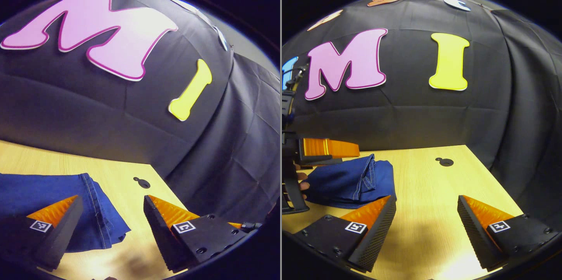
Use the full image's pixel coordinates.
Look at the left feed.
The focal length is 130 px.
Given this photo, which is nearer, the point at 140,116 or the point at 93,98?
the point at 93,98

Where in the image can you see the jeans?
(29, 194)

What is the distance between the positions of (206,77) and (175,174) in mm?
668

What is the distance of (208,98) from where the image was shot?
49.6 cm

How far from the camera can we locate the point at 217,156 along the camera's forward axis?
0.65 meters

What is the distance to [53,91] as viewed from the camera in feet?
0.69

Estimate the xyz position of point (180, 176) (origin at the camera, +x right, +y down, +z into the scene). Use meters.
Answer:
(0.278, 0.269, 0.773)

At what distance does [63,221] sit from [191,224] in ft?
0.33

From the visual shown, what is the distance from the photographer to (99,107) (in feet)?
0.98

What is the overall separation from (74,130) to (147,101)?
0.760ft

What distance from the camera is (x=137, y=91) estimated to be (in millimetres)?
313

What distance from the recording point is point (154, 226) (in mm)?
90

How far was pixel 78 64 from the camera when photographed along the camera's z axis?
200 millimetres

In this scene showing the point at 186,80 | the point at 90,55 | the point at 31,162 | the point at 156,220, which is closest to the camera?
the point at 156,220

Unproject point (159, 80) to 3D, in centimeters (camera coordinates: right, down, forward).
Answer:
(6.5, -19.4, 31.9)

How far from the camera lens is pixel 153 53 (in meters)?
0.26

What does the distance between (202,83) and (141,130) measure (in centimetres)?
34.1

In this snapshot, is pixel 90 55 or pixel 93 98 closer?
pixel 90 55
